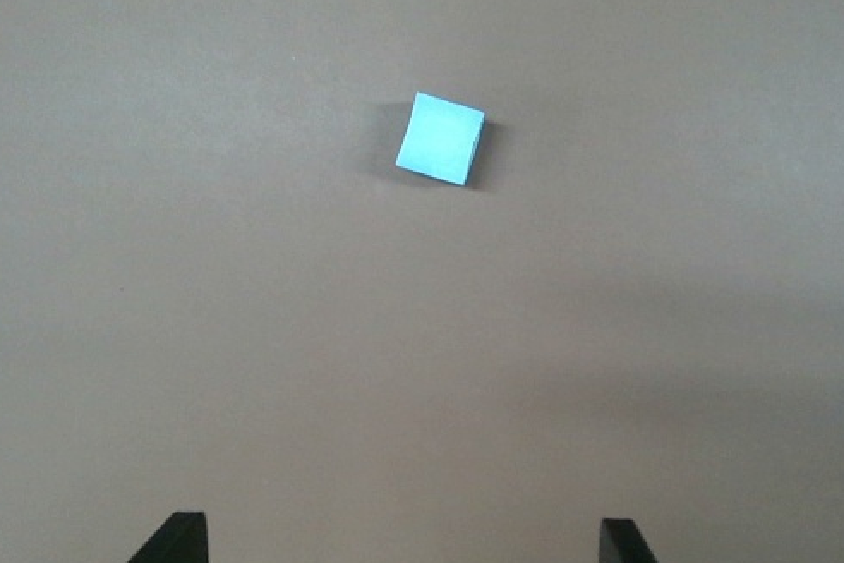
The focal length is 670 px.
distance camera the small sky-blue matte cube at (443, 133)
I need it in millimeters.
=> 536
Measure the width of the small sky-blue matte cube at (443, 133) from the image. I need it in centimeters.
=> 5.7
